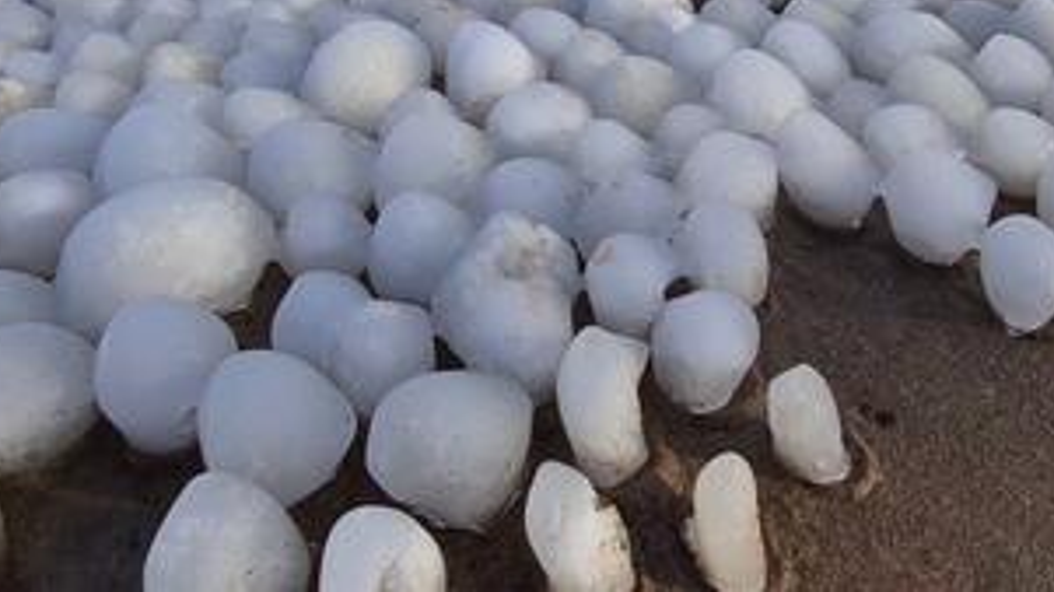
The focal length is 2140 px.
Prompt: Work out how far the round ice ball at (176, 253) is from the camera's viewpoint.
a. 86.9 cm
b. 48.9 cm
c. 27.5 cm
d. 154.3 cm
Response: d

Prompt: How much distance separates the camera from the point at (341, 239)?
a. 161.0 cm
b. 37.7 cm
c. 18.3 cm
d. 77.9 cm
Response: a

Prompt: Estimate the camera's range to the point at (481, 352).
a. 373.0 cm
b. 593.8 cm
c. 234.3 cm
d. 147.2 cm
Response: d

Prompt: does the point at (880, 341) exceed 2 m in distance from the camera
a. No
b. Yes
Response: a

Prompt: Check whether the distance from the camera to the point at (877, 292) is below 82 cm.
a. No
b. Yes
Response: a

